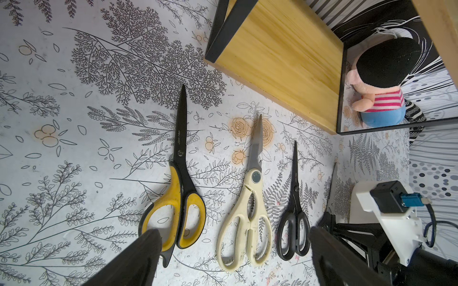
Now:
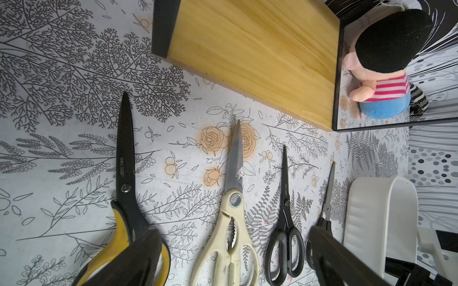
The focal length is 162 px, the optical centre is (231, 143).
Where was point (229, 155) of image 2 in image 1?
[252, 141]
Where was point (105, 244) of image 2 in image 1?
[161, 194]
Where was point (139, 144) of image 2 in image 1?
[189, 123]
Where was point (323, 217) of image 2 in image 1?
[328, 210]
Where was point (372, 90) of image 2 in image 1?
[371, 102]
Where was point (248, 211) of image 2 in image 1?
[264, 191]
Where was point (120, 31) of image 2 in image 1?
[183, 43]
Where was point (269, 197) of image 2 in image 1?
[282, 182]
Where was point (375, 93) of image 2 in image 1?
[374, 104]
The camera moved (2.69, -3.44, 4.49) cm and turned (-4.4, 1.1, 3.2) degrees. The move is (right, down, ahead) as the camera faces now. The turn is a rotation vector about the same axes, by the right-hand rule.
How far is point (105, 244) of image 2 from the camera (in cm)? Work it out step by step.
Match in image 1: (161, 194)
Lens distortion: small, but non-square pixels can throw off triangulation
Depth ≈ 13.0 cm
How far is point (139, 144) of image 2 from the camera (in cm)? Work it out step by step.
Match in image 1: (189, 123)
Lens distortion: small
Corrected for the turn = (189, 123) rotated by (4.4, -1.1, -3.2) degrees = (184, 113)
Disparity in x = 184 - 139 = 45 px
Pixels from centre = 184 - 231 = -47 px
Depth = (focal length * move right - pixels from centre * move ahead) / disparity = (162 * 2.69 - (-47) * 4.49) / 45 = (435.78 - (-211.03)) / 45 = 646.81 / 45 = 14.4 cm
